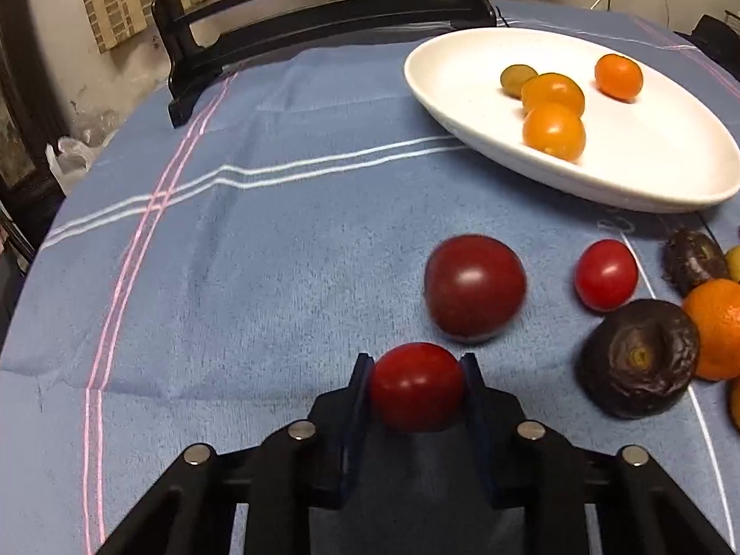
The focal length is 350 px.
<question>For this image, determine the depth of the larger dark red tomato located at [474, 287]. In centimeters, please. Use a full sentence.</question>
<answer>The camera is separated from the larger dark red tomato located at [474, 287] by 11.0cm.</answer>
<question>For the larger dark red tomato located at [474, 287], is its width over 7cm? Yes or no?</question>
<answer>No</answer>
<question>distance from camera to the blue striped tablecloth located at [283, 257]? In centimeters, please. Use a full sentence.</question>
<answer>In camera coordinates, the blue striped tablecloth located at [283, 257] has a depth of 16.1cm.</answer>
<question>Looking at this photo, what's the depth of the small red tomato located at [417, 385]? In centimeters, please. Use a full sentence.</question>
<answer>Along the camera's viewing axis, the small red tomato located at [417, 385] is 9.9cm out.</answer>
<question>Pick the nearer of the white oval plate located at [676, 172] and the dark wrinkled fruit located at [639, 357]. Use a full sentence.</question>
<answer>In the comparison between the white oval plate located at [676, 172] and the dark wrinkled fruit located at [639, 357], the closer to the camera is the dark wrinkled fruit.</answer>
